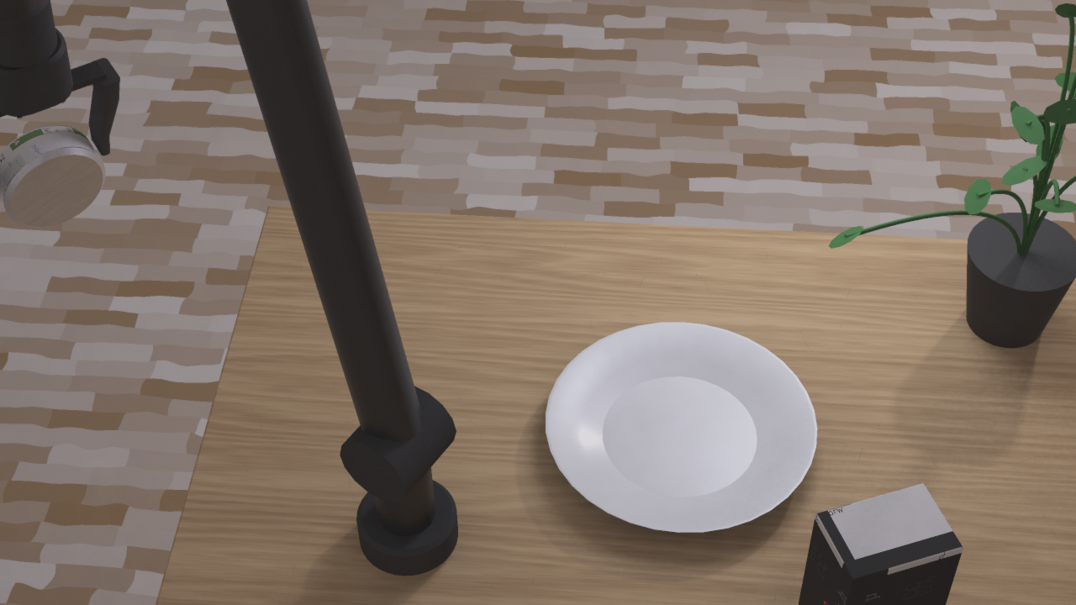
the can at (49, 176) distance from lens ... 128 cm
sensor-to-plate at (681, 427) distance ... 143 cm
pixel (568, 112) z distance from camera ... 275 cm
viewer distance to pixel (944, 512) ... 137 cm
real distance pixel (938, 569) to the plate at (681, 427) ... 32 cm
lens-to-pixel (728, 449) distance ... 141 cm
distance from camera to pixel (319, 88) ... 103 cm
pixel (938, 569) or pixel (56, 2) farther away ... pixel (56, 2)
